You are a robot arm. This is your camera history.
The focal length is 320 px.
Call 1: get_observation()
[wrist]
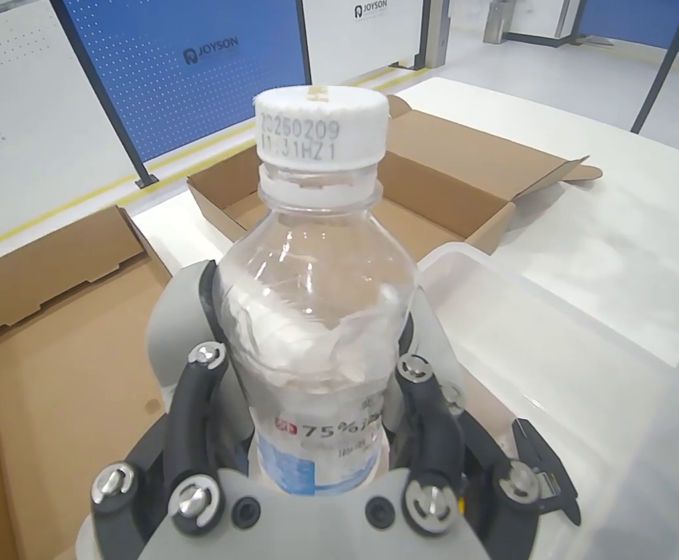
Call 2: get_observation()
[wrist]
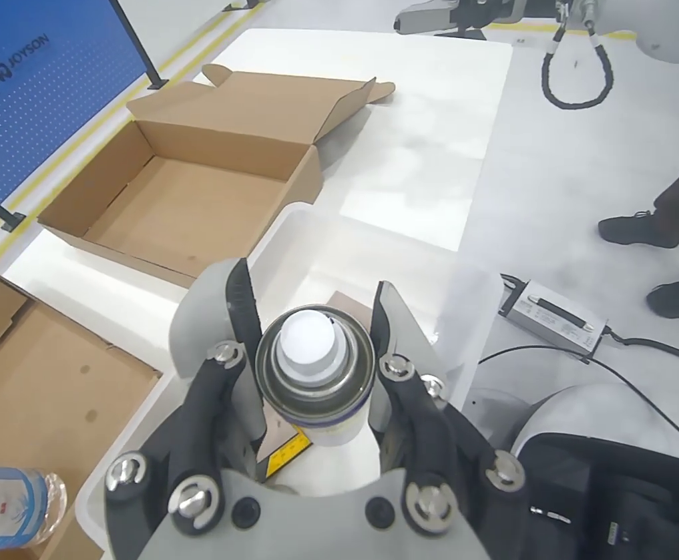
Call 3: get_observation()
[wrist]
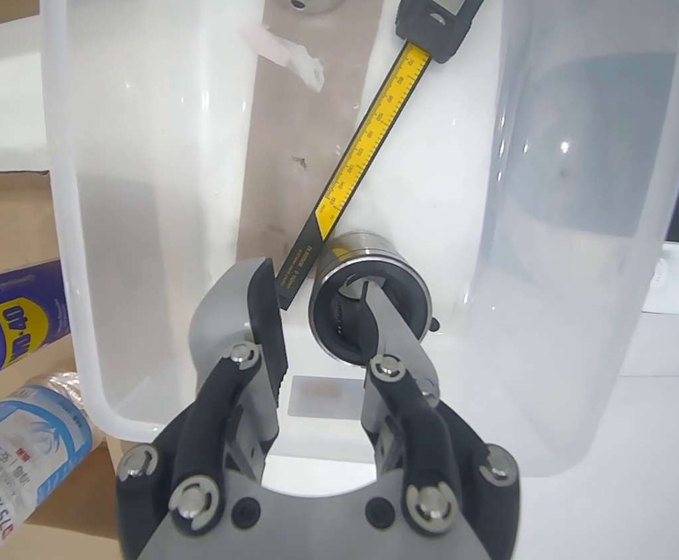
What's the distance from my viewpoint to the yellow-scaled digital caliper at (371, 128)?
17.3 cm
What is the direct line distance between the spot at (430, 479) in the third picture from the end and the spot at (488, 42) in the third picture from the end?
500.5 cm
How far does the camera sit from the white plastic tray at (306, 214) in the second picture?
30.1 cm
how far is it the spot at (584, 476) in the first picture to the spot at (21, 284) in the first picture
55.5 cm
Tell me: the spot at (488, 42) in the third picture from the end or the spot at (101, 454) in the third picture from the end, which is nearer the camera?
The spot at (101, 454) in the third picture from the end
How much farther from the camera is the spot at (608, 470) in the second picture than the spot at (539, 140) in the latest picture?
45.6 cm
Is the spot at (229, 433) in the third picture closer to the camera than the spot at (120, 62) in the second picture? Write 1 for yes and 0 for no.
1
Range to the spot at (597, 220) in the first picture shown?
41.7 cm
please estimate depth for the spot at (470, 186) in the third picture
19.1 cm
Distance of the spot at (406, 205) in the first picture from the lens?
43.2 cm
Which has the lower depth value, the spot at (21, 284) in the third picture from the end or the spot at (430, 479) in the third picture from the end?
The spot at (430, 479) in the third picture from the end
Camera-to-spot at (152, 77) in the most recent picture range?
17.2 cm
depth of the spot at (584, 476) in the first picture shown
23.1 cm
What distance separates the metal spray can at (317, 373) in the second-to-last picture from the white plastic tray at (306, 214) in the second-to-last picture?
21.6 cm
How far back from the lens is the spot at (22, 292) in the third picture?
13.7 cm
